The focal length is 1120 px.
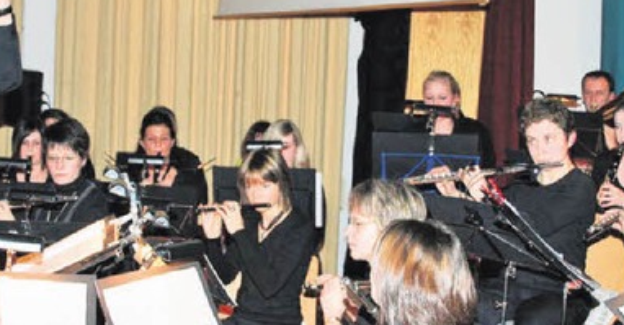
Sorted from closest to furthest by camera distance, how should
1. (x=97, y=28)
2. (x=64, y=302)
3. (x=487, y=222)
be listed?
(x=64, y=302), (x=487, y=222), (x=97, y=28)

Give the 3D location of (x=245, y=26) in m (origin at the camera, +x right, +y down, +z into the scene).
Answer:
(-0.48, -0.98, 8.12)

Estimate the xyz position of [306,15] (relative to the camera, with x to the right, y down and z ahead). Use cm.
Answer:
(-4, -106, 813)

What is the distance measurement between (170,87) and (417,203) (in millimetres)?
4180

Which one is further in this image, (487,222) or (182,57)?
(182,57)

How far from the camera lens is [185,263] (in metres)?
3.47

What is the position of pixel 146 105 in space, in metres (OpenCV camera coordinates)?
(-1.18, -0.41, 7.97)

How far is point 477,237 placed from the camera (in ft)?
15.9

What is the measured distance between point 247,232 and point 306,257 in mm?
309

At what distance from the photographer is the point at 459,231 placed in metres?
4.88

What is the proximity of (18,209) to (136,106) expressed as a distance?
235cm

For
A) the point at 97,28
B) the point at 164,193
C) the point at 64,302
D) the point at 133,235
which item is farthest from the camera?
the point at 97,28

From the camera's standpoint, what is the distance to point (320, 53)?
8277 millimetres

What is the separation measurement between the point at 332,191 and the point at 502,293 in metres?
3.12

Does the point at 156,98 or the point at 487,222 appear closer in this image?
the point at 487,222

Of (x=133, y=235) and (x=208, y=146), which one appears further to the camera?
(x=208, y=146)

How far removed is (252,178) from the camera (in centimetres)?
505

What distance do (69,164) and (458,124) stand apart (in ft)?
7.78

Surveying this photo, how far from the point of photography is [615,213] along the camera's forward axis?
187 inches

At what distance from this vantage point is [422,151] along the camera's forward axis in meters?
5.69

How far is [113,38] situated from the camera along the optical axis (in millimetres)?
7887

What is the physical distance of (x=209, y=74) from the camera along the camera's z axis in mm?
8061

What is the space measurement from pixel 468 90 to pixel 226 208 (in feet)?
9.88
